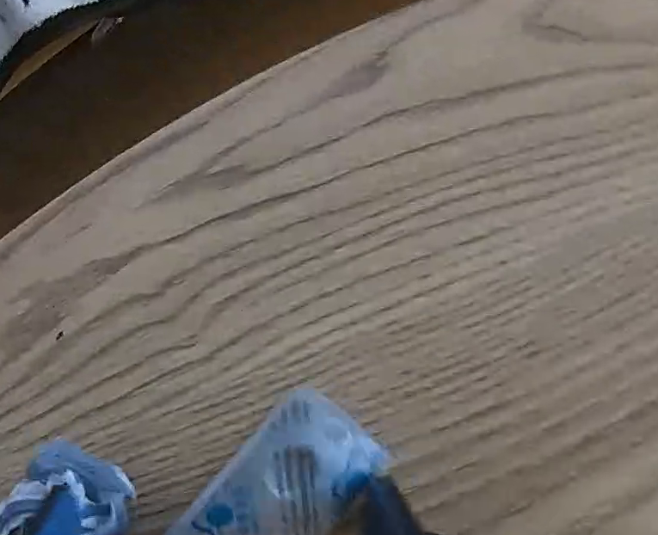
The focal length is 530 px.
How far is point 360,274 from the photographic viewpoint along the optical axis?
0.153 metres

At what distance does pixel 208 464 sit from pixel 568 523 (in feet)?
0.333

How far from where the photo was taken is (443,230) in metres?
0.153

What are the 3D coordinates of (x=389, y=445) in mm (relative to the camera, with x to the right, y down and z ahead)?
(17, 45, 130)

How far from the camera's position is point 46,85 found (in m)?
1.138

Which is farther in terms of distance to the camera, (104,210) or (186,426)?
(104,210)

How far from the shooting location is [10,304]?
19.9 centimetres

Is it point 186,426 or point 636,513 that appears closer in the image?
point 636,513

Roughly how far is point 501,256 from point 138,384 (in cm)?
12.0

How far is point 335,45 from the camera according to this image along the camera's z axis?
0.655 ft

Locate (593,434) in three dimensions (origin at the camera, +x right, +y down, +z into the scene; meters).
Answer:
(0.068, 0.038, 0.116)

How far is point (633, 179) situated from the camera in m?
0.141

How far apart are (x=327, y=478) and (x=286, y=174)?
0.104 meters

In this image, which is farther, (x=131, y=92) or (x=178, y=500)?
(x=131, y=92)

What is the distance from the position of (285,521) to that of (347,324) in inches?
2.29

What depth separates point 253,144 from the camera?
0.189 m

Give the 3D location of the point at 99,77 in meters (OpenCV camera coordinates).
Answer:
(-0.499, -0.459, 1.079)

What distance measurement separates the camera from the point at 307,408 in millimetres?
120

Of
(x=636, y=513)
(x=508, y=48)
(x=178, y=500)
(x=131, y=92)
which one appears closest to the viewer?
(x=636, y=513)

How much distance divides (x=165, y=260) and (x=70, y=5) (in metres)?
0.614

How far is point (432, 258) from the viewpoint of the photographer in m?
0.150

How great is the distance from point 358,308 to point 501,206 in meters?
0.053

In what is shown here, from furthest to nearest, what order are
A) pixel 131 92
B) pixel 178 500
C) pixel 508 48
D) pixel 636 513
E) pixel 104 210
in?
1. pixel 131 92
2. pixel 104 210
3. pixel 508 48
4. pixel 178 500
5. pixel 636 513
